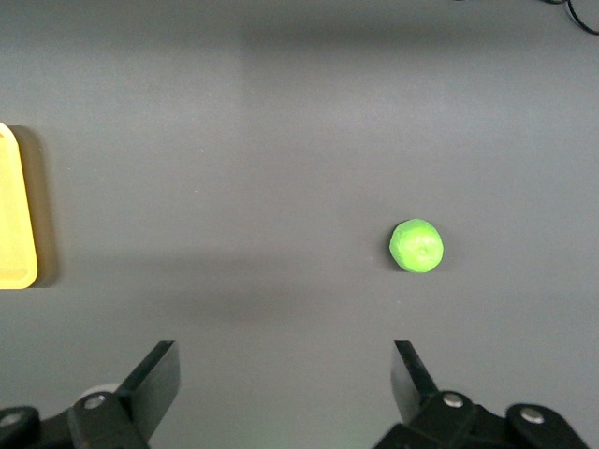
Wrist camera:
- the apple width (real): 72 millimeters
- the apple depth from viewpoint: 498 millimeters
